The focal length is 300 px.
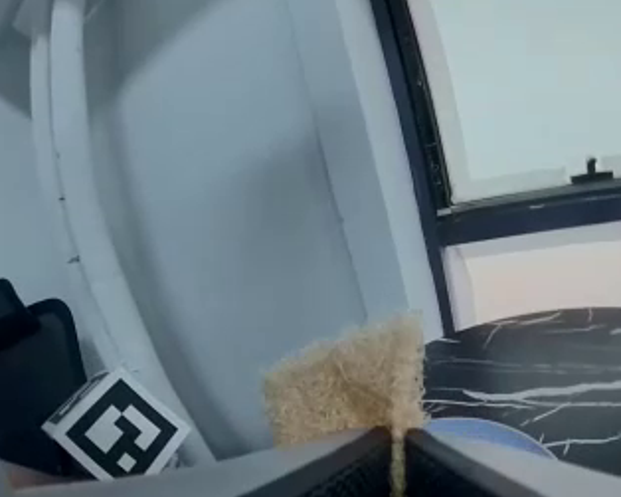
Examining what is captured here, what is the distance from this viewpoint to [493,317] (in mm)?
774

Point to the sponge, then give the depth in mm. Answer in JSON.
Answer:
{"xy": [341, 379], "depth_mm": 112}

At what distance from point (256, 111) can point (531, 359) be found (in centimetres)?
69.3

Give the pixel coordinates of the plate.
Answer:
(493, 434)

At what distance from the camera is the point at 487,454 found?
0.063 meters

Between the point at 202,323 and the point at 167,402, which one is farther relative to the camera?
the point at 202,323

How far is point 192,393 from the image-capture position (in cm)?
102.7

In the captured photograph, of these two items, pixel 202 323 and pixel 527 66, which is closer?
pixel 527 66

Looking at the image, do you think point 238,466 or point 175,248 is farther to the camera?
point 175,248

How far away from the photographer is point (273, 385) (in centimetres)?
11.9

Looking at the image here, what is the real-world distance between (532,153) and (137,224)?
3.786ft

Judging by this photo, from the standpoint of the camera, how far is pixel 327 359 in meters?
0.115

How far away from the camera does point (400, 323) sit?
11.3 cm

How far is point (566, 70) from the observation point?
532 mm

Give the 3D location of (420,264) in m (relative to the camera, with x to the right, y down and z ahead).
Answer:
(0.248, 0.035, 0.650)

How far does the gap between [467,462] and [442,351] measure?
0.489 metres

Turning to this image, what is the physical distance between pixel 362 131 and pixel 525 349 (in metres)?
0.469

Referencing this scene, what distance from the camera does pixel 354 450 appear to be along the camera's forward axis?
0.082 metres

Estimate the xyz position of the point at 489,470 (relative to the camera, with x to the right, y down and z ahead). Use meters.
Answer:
(0.042, 0.057, 0.054)
